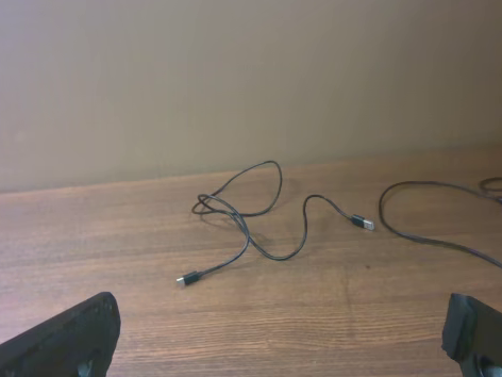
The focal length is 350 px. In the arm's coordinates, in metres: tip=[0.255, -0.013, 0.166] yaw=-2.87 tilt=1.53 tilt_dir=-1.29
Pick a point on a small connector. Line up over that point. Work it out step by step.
Small connector: at (360, 222)
Spot straight below the gripper: below the image
Error right in the image ~ 0.073 m
Error up in the image ~ 0.295 m
Image right, in the arm's axes = (cos(yaw), sin(yaw)) = (cos(-2.87), sin(-2.87)) = (-0.963, -0.268)
Image up, in the arm's axes = (-sin(yaw), cos(yaw)) = (0.268, -0.963)
Move = error right * image right + error up * image up = 0.073 * (-0.963, -0.268) + 0.295 * (0.268, -0.963) = (0.009, -0.304) m
New position = tip + move = (0.255, -0.013) + (0.009, -0.304) = (0.264, -0.317) m
Distance to move = sqrt(0.009**2 + (-0.304)**2) = 0.304 m
Already lined up (within 0.02 m)? 0.304 >= 0.02, so no
